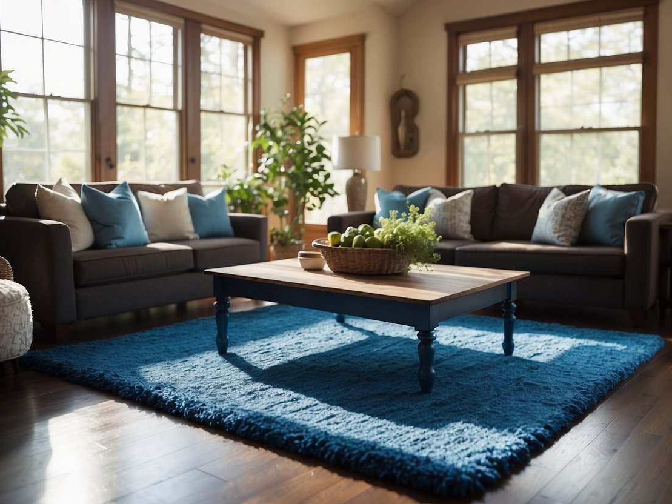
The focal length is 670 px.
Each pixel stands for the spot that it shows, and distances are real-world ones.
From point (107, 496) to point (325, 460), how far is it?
675 millimetres

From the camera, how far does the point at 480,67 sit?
6299 millimetres

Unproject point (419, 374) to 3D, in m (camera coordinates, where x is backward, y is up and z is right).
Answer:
(-2.77, -0.51, 0.34)

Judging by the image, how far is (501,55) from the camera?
6.16 m

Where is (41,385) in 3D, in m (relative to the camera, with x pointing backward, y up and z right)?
(-3.00, -0.60, -1.32)

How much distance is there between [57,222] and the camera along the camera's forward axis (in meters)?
3.84

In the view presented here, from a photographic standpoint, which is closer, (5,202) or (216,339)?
(216,339)

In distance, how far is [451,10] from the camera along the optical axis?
20.9ft

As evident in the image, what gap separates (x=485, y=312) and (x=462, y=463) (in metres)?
2.84

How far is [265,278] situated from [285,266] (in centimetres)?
48

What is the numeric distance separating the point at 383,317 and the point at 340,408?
43 cm

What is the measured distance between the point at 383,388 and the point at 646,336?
74.4 inches

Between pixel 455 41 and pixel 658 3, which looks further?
pixel 455 41

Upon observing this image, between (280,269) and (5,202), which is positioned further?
(5,202)

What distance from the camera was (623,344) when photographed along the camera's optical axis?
12.0 feet

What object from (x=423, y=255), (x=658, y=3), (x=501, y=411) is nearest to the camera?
(x=501, y=411)

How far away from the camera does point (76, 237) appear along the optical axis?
411cm

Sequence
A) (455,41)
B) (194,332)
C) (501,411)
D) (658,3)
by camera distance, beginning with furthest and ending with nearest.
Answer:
1. (455,41)
2. (658,3)
3. (194,332)
4. (501,411)

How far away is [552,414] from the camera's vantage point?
252 centimetres

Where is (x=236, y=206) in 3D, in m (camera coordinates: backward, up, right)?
(-6.18, 0.42, -0.92)

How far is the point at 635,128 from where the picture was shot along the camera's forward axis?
5505 millimetres

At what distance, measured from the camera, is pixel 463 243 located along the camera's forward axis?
497cm

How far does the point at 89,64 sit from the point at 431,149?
10.6 feet
